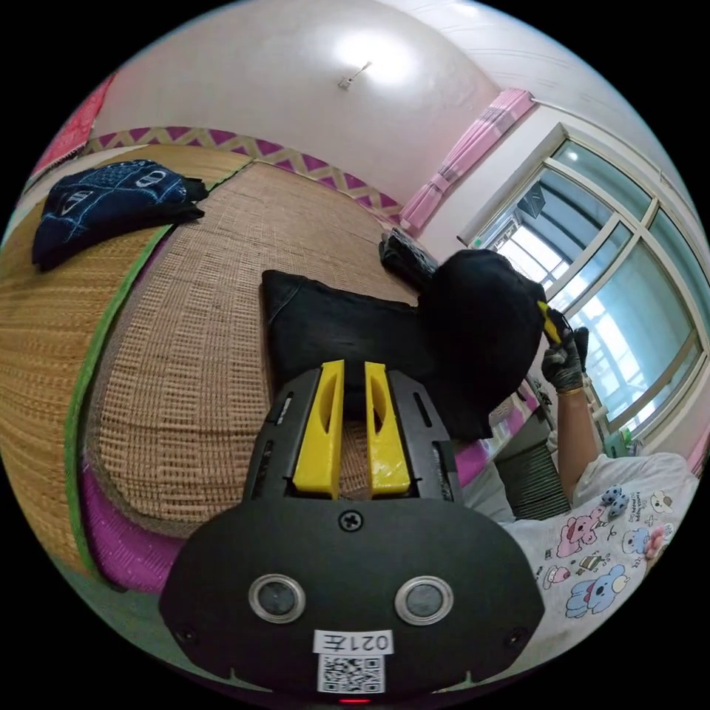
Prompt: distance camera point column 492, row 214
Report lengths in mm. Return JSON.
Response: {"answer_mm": 1426}

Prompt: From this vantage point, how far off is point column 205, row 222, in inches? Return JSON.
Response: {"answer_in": 13.1}

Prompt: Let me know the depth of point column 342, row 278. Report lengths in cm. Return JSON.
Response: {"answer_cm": 48.7}

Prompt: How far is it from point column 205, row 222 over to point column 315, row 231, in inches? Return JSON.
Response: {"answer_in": 14.1}

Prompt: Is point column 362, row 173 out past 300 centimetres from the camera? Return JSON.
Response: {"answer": false}

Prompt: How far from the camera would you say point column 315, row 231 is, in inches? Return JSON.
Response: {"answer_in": 23.9}

